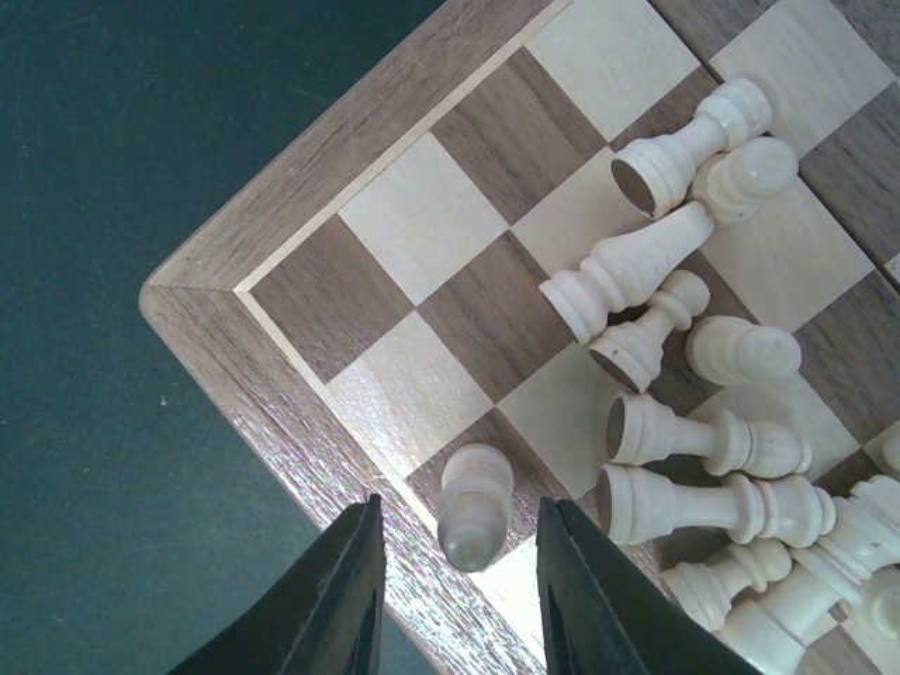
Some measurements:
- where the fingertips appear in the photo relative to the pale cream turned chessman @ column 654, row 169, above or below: below
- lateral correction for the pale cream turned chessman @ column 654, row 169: right
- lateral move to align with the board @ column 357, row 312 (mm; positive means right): -25
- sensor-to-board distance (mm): 136
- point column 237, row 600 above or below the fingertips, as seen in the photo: below
